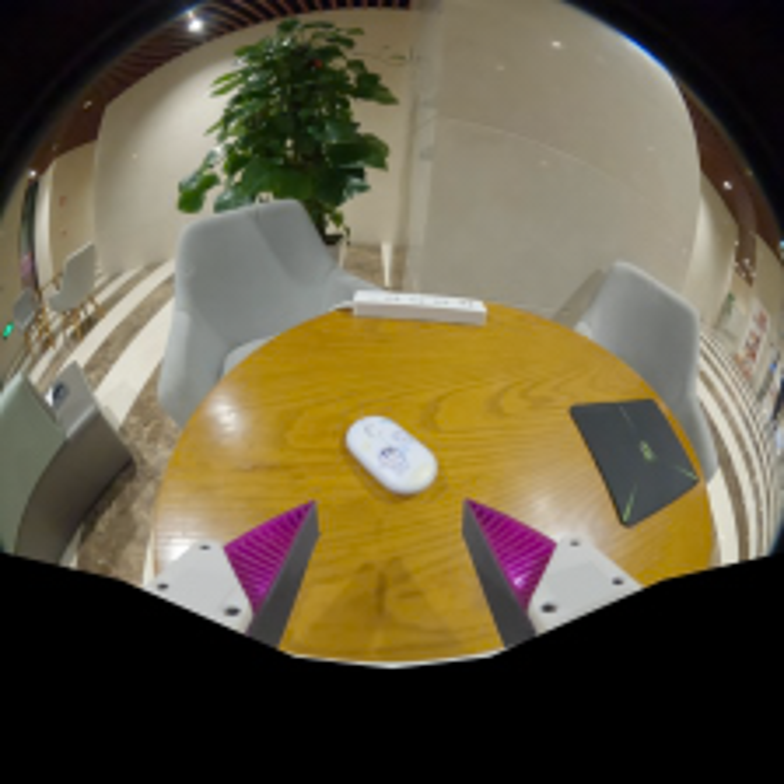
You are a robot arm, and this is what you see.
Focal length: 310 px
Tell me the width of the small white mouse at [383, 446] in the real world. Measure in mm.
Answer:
around 58 mm
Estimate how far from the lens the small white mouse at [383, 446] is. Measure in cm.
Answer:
around 30.5 cm
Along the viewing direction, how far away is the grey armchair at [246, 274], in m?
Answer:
around 0.888 m
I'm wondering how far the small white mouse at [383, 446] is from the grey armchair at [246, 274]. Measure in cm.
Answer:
around 87.4 cm
